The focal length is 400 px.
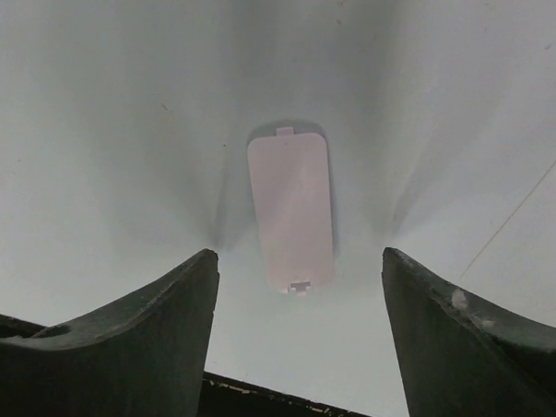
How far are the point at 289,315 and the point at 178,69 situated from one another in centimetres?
10.8

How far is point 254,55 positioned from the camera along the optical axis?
125 mm

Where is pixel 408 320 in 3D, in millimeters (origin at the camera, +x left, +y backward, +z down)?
(-37, -110, 32)

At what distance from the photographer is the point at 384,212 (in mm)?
149

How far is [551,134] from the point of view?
134mm

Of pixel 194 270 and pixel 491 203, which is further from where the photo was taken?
pixel 491 203

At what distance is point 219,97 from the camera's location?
131mm

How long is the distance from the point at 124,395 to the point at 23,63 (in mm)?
109

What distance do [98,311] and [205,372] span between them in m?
0.11

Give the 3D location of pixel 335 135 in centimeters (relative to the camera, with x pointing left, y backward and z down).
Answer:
(-2.0, -13.6, -2.5)

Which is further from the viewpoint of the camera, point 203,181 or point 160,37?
point 203,181

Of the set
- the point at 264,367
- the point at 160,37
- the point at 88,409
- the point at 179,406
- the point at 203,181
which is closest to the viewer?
the point at 88,409

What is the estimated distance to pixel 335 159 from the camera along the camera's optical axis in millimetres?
140

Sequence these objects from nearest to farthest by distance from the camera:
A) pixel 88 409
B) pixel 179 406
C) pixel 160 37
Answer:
pixel 88 409
pixel 179 406
pixel 160 37

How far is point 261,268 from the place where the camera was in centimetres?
16.1

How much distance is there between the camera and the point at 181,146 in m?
0.14

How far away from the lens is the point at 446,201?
0.15 m

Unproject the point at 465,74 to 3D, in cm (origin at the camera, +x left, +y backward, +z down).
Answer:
(-6.1, -12.6, -4.4)

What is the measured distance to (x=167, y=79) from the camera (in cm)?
12.9

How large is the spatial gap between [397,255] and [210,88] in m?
0.08

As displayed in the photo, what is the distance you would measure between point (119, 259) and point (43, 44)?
7.9 cm

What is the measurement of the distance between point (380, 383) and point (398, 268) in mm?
96

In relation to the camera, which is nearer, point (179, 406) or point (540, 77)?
point (179, 406)
